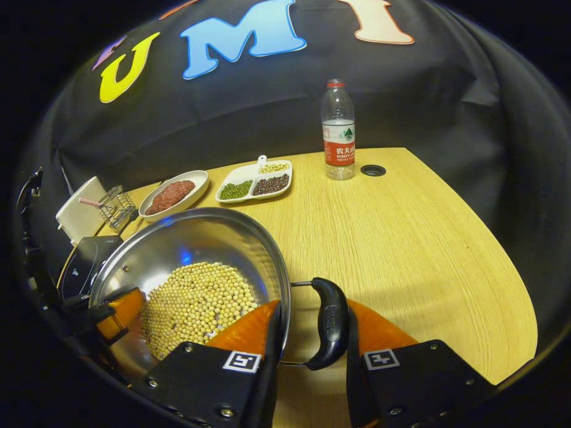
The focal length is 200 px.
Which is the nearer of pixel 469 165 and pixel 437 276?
pixel 437 276

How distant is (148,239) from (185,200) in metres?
0.158

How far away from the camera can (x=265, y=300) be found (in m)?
0.179

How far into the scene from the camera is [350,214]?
0.926 feet

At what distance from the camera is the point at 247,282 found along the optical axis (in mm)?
206

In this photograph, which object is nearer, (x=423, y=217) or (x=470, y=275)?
(x=470, y=275)

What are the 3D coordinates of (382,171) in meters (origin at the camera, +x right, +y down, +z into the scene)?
(0.198, -0.102, 0.364)

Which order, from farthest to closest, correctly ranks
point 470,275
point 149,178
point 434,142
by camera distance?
1. point 149,178
2. point 434,142
3. point 470,275

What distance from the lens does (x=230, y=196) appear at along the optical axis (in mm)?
381

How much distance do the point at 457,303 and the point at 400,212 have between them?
17.2 centimetres

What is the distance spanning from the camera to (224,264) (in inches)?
9.17

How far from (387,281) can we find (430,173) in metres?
0.304

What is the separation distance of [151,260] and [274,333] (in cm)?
24.0

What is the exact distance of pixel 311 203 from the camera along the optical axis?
325 mm

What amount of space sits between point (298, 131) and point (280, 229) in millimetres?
325

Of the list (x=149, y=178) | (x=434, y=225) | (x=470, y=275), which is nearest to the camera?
(x=470, y=275)

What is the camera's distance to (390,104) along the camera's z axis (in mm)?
377

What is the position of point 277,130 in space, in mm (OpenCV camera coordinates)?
(-25, -245, 474)

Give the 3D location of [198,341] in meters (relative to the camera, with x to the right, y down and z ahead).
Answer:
(-0.099, 0.152, 0.156)

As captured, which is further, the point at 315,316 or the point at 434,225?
the point at 434,225

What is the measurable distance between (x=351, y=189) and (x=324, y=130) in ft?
0.444

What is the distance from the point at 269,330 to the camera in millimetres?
97

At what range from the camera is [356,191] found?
32.7cm
